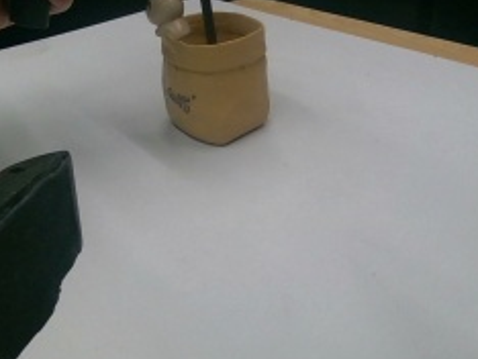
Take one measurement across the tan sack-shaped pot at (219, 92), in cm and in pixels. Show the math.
Physical span ≈ 7.7 cm
Edges: (162, 82), (266, 75)
Apparent span = sqrt((266 - 162)^2 + (82 - 75)^2) = 104 px
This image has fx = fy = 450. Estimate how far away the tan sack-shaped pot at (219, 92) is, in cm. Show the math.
Depth = focal length * physical span / apparent span = 450 * 7.7 / 104 = 33.3 cm
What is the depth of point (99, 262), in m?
0.235
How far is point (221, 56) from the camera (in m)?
0.291
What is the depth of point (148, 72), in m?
0.454
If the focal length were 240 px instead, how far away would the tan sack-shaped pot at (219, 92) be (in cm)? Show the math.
Depth = focal length * physical span / apparent span = 240 * 7.7 / 104 = 17.8 cm
